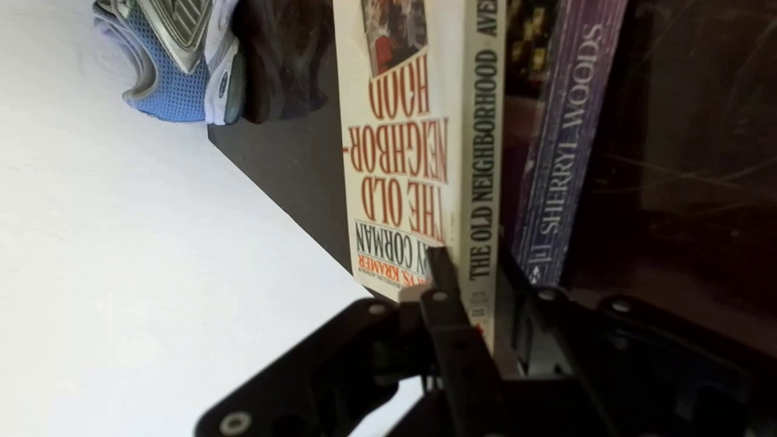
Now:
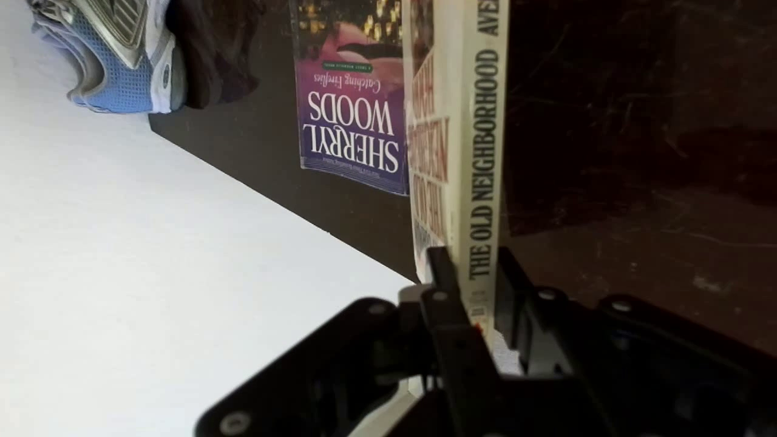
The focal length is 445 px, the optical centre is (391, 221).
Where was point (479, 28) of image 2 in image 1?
moved
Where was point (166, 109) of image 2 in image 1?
[220, 121]
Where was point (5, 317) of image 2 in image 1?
[36, 320]
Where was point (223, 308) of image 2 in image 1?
[261, 334]
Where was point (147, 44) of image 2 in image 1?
[207, 47]
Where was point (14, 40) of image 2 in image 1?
[82, 34]
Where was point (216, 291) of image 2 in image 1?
[256, 314]
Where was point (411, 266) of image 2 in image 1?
hidden
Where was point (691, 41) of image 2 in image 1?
out of view
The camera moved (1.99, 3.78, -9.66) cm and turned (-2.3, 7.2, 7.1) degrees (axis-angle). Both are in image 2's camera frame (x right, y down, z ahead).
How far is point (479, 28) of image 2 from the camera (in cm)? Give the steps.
In image 1: it moved, so can't triangulate
Depth by eye: about 13.3 cm
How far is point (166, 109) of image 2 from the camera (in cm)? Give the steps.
In image 1: (220, 121)
Lens distortion: small
Without the rotation = (220, 121) rotated by (2.3, -7.2, -7.1) degrees = (137, 122)
Parallax in x = 137 - 166 = -29 px
Pixels from centre = 137 - 391 = -254 px
Depth = (focal length * move right - pixels from centre * move ahead) / parallax = (445 * 1.99 - (-254) * (-9.66)) / (-29) = (885.55 - 2453.64) / (-29) = -1568.09 / (-29) = 54.1 cm
